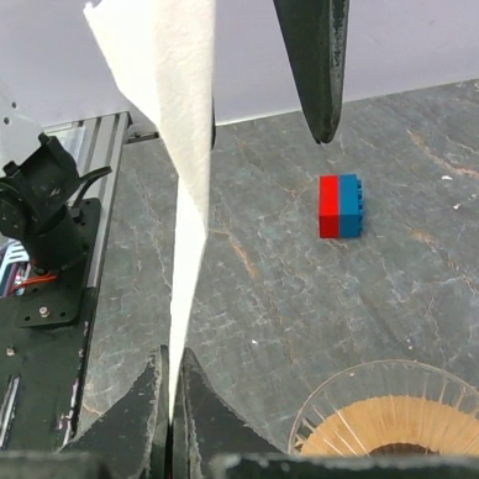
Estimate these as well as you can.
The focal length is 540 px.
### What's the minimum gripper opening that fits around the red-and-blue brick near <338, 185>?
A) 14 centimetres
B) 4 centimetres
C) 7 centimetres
B) 4 centimetres

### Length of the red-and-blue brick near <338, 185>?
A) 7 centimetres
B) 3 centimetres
A) 7 centimetres

